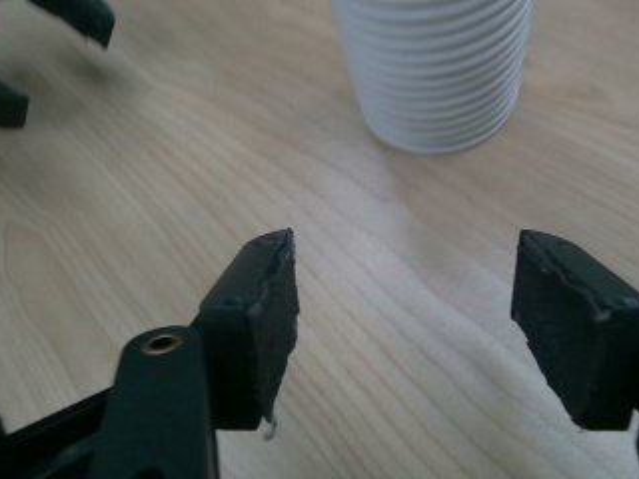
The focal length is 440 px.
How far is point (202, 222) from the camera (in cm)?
19.4
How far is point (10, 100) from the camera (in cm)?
19.2
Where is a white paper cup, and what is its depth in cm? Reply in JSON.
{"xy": [434, 50], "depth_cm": 13.9}
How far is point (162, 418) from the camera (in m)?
0.053
